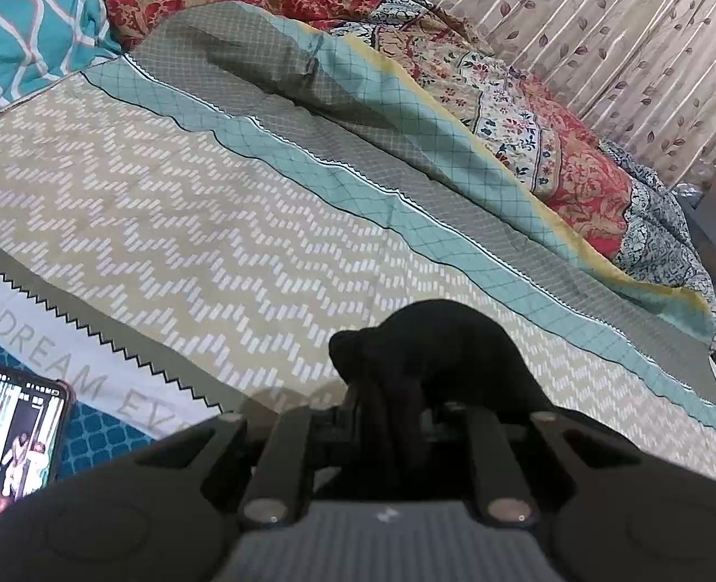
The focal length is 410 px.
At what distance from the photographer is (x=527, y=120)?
0.65 metres

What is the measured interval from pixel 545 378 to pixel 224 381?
345mm

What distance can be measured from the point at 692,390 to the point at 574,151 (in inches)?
20.97

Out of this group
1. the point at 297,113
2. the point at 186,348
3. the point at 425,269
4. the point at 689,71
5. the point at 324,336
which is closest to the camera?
the point at 186,348

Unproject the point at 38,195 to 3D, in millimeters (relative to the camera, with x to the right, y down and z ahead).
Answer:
(-266, -77, 258)

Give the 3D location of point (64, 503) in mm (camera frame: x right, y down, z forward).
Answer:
(-54, 38, 52)

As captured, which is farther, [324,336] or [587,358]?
[587,358]

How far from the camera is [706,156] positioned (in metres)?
1.06

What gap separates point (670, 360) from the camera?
0.63m

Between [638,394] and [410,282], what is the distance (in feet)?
1.24

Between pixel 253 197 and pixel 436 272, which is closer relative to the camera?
pixel 253 197

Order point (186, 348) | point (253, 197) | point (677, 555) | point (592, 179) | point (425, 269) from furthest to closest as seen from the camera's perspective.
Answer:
point (592, 179)
point (425, 269)
point (253, 197)
point (186, 348)
point (677, 555)

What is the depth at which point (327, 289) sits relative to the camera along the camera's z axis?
0.34 meters

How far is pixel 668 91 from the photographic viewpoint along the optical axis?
0.98 m

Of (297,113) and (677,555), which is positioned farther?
(297,113)

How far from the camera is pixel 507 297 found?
494mm

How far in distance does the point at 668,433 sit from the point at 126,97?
86.7 cm

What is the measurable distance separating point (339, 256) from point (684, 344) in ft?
2.75

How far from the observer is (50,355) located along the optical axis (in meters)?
0.19

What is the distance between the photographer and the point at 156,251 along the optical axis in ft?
0.95

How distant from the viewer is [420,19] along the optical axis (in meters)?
0.74

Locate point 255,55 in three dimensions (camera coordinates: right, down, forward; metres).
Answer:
(-0.163, -0.358, 0.542)
